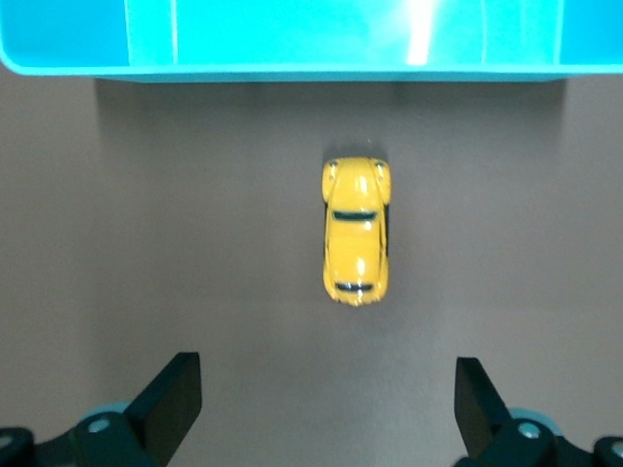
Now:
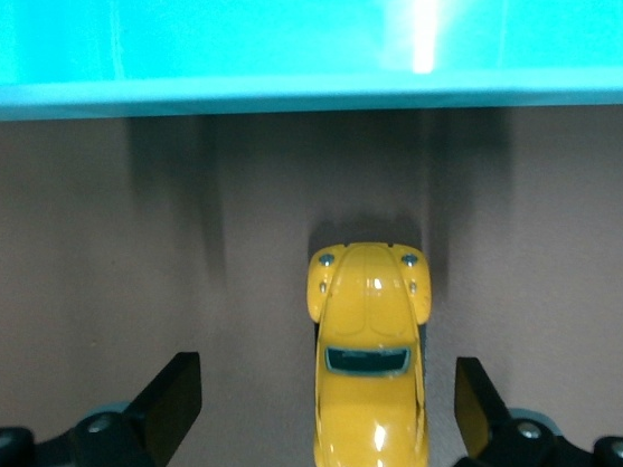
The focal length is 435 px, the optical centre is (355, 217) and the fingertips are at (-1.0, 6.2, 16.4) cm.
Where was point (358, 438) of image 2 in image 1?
[348, 256]
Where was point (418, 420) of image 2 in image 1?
[382, 251]
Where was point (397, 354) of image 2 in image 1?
[371, 214]
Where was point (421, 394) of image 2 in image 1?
[384, 240]
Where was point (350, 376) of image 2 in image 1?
[345, 223]
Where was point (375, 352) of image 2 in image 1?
[359, 212]
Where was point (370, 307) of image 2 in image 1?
[357, 190]
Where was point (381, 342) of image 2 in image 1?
[363, 207]
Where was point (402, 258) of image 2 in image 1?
[375, 164]
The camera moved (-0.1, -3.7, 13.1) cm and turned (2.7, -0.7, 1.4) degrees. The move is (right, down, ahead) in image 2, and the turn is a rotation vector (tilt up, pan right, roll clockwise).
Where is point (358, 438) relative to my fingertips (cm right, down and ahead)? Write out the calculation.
Same point in image 1: (348, 256)
Lens distortion: small
With the camera's turn undone = (348, 256) rotated by (-2.7, 0.7, -1.4) degrees = (355, 277)
Shift in y = 277 - 438 = -161 px
Pixels from centre = 277 - 217 = 60 px
Depth = (focal length · move down - pixels from centre · move ahead) / shift = (435 · (-3.7) - 60 · 13.1) / (-161) = (-1609.5 - 786) / (-161) = -2395.5 / (-161) = 14.9 cm
Right of the camera = (x - centre x) · depth / focal length = (358 - 355) · 14.9 / 435 = 0.1 cm
Down from the camera = (y - centre y) · depth / focal length = (438 - 217) · 14.9 / 435 = 7.6 cm
Offset = (right, down, depth) - fingertips = (0.1, 7.6, 14.9) - (-1.0, 6.2, 16.4) = (1.1, 1.4, -1.5) cm
Would closing now pinch that exact spot? maybe
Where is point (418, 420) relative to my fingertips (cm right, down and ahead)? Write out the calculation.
Same point in image 1: (382, 251)
Lens distortion: small
With the camera's turn undone = (382, 251) rotated by (-2.7, 0.7, -1.4) degrees = (389, 271)
Shift in y = 271 - 420 = -149 px
Pixels from centre = 271 - 217 = 54 px
Depth = (focal length · move down - pixels from centre · move ahead) / shift = (435 · (-3.7) - 54 · 13.1) / (-149) = (-1609.5 - 707.4) / (-149) = -2316.9 / (-149) = 15.5 cm
Right of the camera = (x - centre x) · depth / focal length = (418 - 355) · 15.5 / 435 = 2.2 cm
Down from the camera = (y - centre y) · depth / focal length = (420 - 217) · 15.5 / 435 = 7.2 cm
Offset = (right, down, depth) - fingertips = (2.2, 7.2, 15.5) - (-1.0, 6.2, 16.4) = (3.2, 1.0, -0.9) cm
Would closing now pinch that exact spot? maybe
